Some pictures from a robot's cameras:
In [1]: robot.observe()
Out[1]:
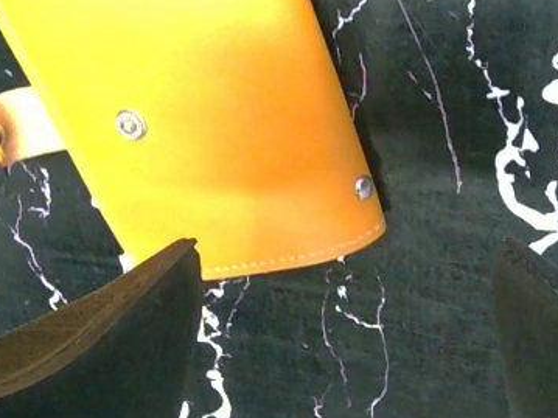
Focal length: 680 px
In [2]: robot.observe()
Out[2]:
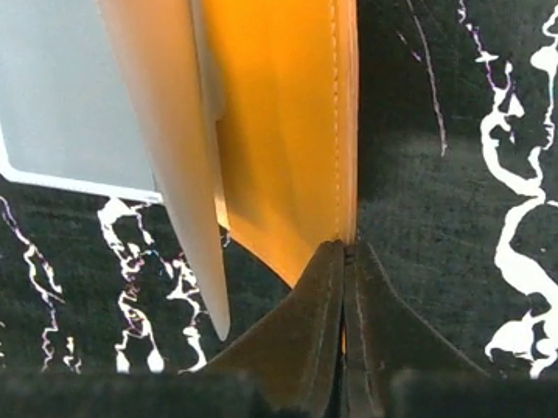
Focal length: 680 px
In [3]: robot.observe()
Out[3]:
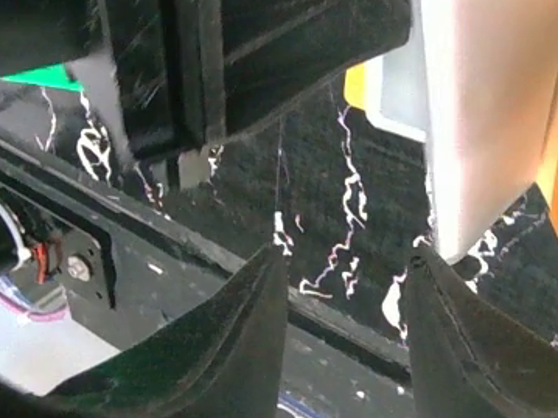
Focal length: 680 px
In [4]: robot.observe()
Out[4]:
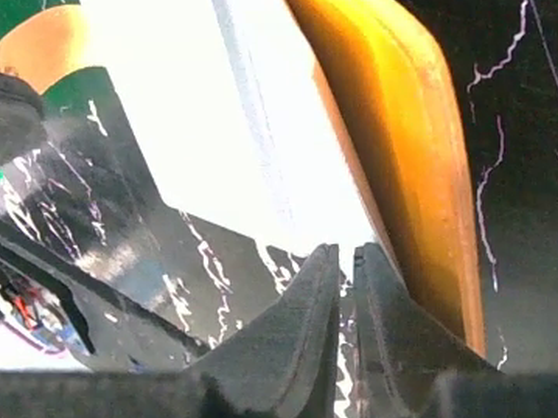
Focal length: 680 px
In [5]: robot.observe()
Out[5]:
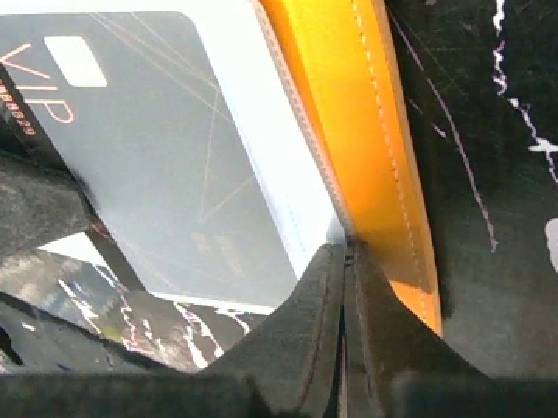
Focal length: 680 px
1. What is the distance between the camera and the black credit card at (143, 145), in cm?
13.9cm.
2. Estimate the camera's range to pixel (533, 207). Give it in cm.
11.3cm.
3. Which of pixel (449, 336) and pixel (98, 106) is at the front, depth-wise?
Pixel (98, 106).
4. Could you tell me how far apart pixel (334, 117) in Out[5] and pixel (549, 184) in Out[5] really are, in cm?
3.8cm.
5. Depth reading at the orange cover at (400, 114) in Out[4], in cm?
13.3cm.
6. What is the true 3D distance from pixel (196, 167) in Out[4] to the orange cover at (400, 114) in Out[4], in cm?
8.5cm.
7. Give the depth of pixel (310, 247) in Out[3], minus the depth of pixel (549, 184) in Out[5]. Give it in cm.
21.9cm.
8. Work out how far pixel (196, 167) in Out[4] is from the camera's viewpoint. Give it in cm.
20.2cm.
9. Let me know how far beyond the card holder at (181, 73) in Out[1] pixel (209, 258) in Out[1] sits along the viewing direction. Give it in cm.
2.7cm.
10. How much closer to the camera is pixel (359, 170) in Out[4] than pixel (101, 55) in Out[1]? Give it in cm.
2.4cm.
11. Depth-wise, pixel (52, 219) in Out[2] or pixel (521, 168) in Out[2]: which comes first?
Pixel (521, 168) in Out[2].
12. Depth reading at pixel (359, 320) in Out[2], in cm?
9.7cm.
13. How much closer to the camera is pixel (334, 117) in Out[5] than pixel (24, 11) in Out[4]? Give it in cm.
12.7cm.
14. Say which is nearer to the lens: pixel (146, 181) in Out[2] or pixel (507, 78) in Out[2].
Pixel (507, 78) in Out[2].
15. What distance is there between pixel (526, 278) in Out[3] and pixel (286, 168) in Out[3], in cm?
11.5cm.
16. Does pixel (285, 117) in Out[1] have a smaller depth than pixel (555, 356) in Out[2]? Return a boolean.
True
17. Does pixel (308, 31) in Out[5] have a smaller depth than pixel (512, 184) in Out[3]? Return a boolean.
True
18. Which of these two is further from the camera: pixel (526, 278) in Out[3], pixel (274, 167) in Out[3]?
Pixel (274, 167) in Out[3].
